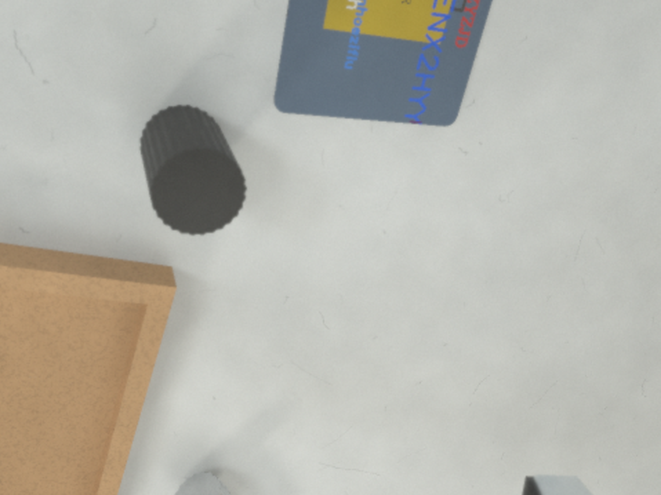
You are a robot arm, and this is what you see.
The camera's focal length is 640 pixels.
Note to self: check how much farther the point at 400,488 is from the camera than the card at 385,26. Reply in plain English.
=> About 4.1 in.
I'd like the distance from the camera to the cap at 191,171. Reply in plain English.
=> The cap at 191,171 sits about 5.4 in away.
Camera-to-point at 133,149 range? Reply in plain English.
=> The point at 133,149 sits about 6.3 in away.
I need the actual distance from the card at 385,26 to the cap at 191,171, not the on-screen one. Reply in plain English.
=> That's roughly 2.5 in.
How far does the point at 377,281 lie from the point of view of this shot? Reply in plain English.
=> Roughly 8.1 in from the viewpoint.
